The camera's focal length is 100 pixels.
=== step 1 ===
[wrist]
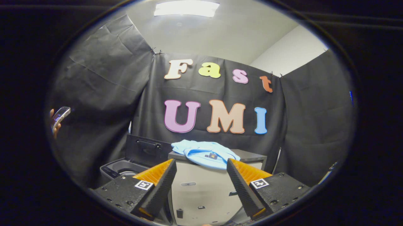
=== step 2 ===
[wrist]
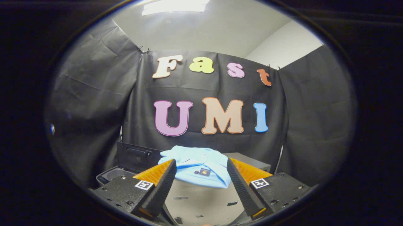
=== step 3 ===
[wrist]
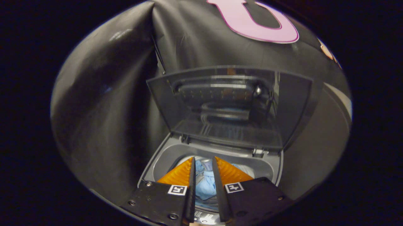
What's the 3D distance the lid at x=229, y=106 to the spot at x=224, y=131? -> about 8.0 cm
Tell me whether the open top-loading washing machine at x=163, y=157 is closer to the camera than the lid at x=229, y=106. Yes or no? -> no
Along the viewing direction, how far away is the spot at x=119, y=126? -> about 25.8 cm
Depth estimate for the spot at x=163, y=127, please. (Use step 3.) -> about 43.0 cm
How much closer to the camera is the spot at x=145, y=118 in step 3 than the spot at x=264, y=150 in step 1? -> 53.1 cm
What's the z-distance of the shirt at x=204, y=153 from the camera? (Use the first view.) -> about 34.8 cm
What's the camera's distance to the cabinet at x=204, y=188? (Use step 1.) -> about 31.9 cm
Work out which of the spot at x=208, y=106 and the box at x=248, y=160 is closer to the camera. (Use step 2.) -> the box at x=248, y=160
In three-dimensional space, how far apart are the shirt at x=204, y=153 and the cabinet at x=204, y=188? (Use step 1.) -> about 18.1 cm
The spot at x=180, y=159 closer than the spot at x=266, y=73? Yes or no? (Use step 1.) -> yes
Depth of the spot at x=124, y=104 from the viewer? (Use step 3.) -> about 27.2 cm
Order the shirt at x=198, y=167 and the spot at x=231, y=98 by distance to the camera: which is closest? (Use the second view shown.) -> the shirt at x=198, y=167
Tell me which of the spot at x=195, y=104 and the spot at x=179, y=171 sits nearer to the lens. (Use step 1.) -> the spot at x=179, y=171
